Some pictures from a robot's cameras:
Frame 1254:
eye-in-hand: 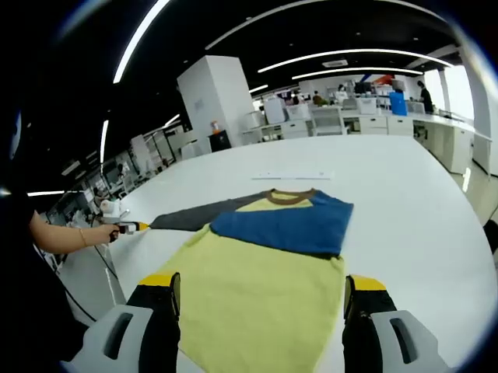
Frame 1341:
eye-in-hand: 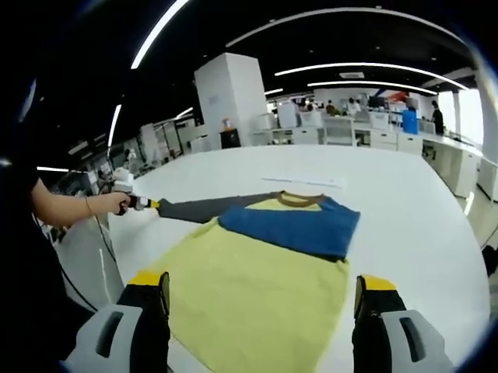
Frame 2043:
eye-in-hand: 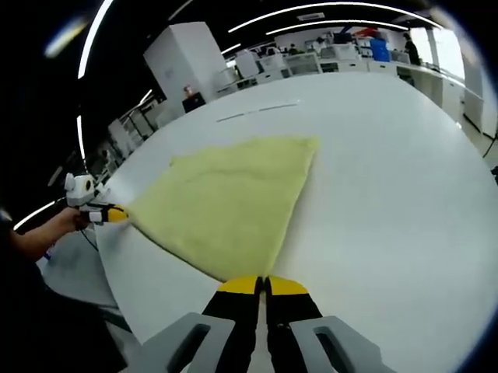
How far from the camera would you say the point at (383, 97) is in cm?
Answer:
25.9 cm
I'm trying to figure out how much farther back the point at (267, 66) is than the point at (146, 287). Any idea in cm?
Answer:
157.6 cm
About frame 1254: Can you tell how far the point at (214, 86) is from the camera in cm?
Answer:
242.5 cm
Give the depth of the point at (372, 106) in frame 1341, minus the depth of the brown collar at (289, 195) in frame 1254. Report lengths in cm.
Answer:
340.6 cm
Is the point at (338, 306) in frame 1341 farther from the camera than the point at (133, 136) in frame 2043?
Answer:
no
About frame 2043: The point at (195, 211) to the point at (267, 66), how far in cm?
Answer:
241.6 cm
